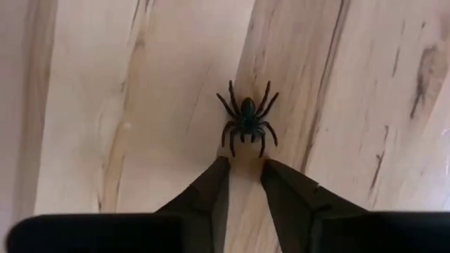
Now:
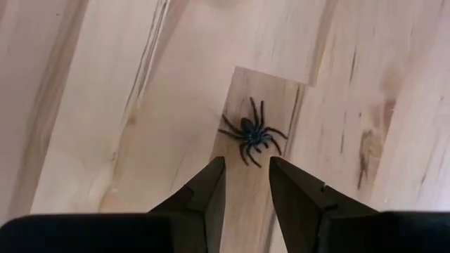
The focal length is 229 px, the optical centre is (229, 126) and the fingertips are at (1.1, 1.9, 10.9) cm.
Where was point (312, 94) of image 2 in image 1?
out of view
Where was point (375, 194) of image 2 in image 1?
[431, 125]
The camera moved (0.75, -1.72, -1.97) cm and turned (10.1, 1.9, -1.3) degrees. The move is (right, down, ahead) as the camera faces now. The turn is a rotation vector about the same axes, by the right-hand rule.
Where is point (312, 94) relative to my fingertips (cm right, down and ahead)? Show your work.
Same point in image 1: out of view, so can't triangulate
Depth ≈ 12.0 cm
Right of the camera = (x − centre x) × depth ÷ focal length = (312 − 229) × 12.0 ÷ 229 = 4.3 cm
Down from the camera = (y − centre y) × depth ÷ focal length = (94 − 126) × 12.0 ÷ 229 = -1.7 cm
From the fingertips = (right, down, depth) − fingertips = (4.3, -1.7, 12.0) − (1.1, 1.9, 10.9) = (3.2, -3.6, 1.1) cm
Between the fingers? no
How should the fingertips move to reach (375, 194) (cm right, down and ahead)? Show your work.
Same point in image 1: (431, 125)
Lens distortion: small
Corrected for the turn = (431, 125) rotated by (-10.1, -1.9, 1.3) degrees = (421, 170)
Parallax in x = 421 − 375 = 46 px
Pixels from centre = 421 − 229 = 192 px
Depth = (focal length × move right − pixels from centre × move ahead) ÷ parallax = (229 × 0.75 − 192 × (-1.97)) ÷ 46 = (171.75 − (-378.24)) ÷ 46 = 549.99 ÷ 46 = 12.0 cm
Right of the camera ≈ 7.8 cm
Down from the camera ≈ 3.6 cm
From the fingertips = (right, down, depth) − fingertips = (7.8, 3.6, 12.0) − (1.1, 1.9, 10.9) = (6.7, 1.7, 1.1) cm
Between the fingers? no
